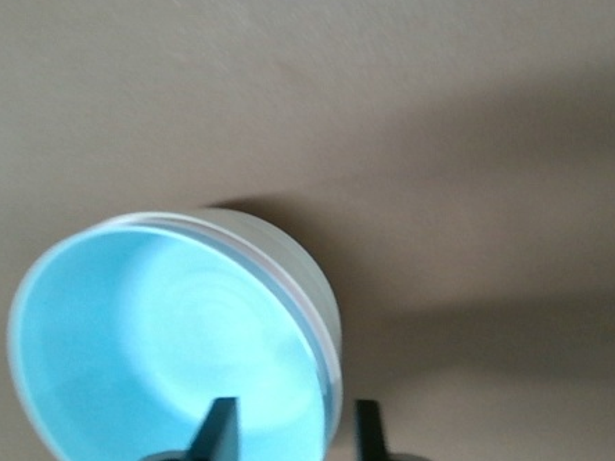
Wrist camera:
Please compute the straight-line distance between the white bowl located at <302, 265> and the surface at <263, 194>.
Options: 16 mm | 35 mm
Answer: 35 mm
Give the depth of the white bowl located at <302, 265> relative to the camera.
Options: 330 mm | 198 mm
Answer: 198 mm
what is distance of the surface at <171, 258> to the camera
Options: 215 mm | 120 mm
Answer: 215 mm
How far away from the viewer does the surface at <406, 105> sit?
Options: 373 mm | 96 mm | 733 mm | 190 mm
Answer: 190 mm
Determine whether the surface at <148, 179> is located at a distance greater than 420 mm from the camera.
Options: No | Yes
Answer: No
